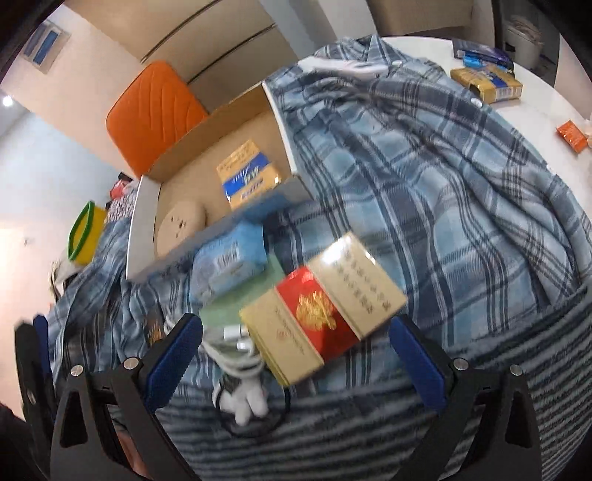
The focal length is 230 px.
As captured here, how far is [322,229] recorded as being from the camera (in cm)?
17.2

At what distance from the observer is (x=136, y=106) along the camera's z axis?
413 mm

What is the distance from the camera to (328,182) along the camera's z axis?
0.599 feet

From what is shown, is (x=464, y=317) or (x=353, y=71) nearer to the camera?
(x=464, y=317)

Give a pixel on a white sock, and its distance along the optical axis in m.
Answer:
(246, 400), 0.127 m

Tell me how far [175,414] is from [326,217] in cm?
20.9

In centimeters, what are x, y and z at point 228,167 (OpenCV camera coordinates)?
(-7.2, -8.7, 22.4)

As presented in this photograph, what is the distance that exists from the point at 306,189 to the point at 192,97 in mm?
482

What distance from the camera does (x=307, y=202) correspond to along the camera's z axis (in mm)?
175

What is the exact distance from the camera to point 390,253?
14.3 cm

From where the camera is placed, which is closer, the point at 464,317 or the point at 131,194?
the point at 464,317

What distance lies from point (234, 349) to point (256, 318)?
1.61 inches

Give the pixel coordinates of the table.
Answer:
(537, 107)

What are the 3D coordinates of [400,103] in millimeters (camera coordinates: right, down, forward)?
(95, -133, 159)

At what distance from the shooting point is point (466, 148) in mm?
122

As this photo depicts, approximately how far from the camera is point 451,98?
12.2 centimetres

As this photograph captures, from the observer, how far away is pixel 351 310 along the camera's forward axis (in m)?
0.118

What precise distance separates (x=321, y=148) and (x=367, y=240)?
10.2cm

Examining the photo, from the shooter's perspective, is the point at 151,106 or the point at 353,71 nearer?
the point at 353,71
